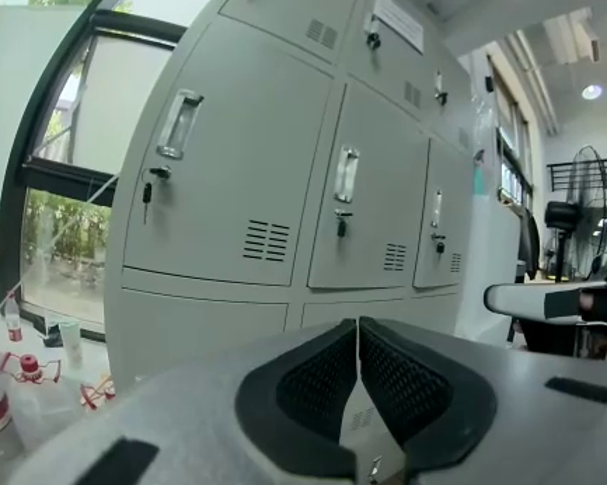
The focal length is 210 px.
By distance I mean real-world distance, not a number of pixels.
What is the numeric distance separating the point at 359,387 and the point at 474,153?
0.860 metres

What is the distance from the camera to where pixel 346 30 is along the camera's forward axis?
1.134ft

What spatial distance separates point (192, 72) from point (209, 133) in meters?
0.112

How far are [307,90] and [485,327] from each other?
94.9 centimetres

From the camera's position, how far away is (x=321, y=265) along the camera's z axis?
1.264ft

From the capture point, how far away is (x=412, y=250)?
0.475 m

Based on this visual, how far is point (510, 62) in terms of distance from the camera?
1866 millimetres

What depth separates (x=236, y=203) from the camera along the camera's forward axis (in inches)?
12.75

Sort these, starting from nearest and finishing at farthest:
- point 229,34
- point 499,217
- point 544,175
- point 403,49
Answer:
point 229,34
point 403,49
point 499,217
point 544,175

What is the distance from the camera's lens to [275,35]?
11.80 inches

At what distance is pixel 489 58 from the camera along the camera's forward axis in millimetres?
1994

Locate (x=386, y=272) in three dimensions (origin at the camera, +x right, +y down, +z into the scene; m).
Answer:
(0.180, 0.071, 0.446)

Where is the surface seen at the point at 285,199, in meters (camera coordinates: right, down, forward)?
(-0.031, -0.070, 0.350)

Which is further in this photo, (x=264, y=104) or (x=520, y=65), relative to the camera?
(x=520, y=65)

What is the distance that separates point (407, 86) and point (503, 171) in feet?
11.163

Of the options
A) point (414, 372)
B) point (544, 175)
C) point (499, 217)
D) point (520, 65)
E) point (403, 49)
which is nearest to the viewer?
point (414, 372)

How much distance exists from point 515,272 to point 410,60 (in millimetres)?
1073

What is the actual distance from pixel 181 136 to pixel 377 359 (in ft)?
1.168

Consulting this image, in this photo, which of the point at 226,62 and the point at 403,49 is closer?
the point at 226,62

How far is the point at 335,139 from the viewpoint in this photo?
369 millimetres

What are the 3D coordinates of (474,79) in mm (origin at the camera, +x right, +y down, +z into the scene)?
(1641, -1632, 1290)

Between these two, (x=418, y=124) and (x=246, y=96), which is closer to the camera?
(x=246, y=96)

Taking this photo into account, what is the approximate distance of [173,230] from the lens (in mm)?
296
